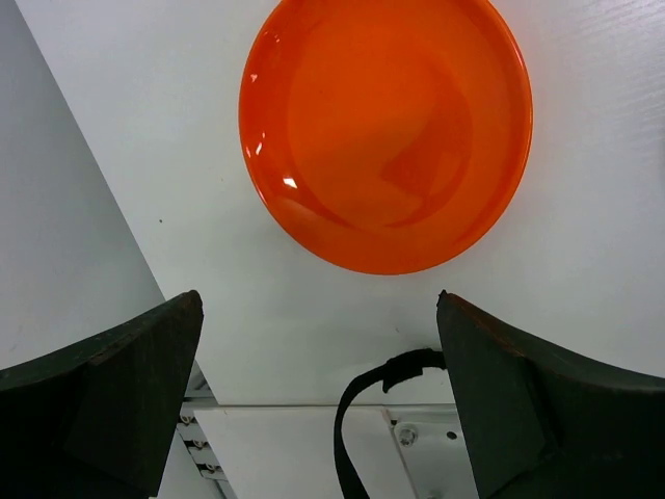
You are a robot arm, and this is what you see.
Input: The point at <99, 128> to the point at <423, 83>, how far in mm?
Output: 244 mm.
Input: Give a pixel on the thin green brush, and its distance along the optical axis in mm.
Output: Thin green brush not found.
